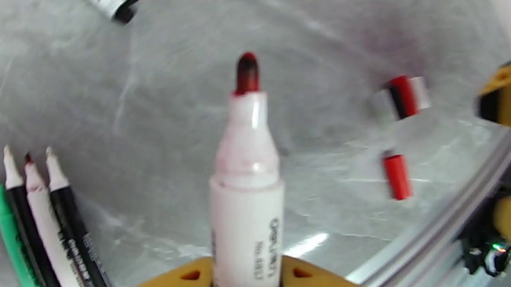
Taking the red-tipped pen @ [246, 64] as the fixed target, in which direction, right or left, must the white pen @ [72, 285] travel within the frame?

right

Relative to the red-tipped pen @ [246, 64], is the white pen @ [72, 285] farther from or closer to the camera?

farther

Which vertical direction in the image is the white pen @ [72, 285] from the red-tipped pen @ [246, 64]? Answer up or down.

down

